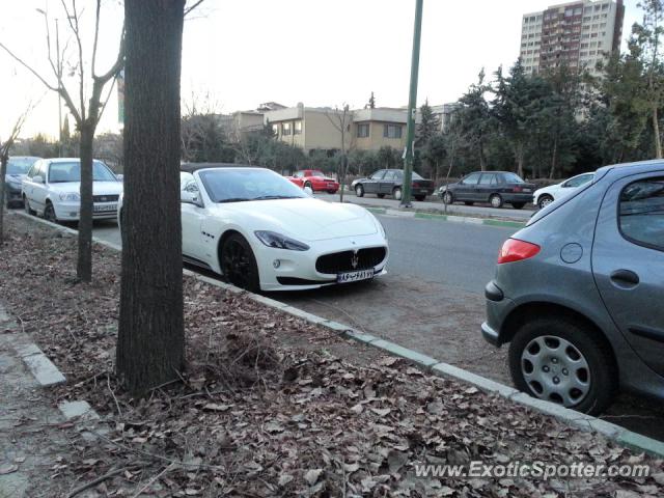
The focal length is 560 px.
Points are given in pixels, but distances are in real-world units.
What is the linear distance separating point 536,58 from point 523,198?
206 ft

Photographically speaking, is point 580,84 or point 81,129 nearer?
point 81,129

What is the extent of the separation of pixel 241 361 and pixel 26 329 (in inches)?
90.2

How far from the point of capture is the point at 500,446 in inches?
114

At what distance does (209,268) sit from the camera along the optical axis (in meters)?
7.10

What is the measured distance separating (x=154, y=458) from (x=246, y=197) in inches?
186

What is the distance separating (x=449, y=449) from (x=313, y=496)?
76 centimetres

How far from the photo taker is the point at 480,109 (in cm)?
3625

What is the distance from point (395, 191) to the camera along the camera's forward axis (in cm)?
2858

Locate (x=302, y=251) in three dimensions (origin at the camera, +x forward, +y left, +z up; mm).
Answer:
(5926, 314, -28)

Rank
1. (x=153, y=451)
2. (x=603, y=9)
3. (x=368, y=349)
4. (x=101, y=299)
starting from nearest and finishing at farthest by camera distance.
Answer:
(x=153, y=451)
(x=368, y=349)
(x=101, y=299)
(x=603, y=9)

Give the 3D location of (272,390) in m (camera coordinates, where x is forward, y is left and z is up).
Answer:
(3.55, 0.38, -0.90)

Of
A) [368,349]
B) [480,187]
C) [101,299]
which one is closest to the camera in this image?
[368,349]

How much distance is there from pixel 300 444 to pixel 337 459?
0.79 ft

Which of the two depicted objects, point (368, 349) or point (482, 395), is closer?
point (482, 395)

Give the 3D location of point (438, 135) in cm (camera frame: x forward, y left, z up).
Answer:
(4250, -809, 864)

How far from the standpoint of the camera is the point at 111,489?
2.57 metres

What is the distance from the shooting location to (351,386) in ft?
11.9

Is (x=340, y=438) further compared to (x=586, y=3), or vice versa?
(x=586, y=3)

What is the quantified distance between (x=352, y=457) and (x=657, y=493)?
1.39 metres

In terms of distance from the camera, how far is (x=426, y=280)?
24.5 feet

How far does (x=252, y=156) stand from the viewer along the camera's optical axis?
38625 millimetres

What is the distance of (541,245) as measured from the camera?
3.57m
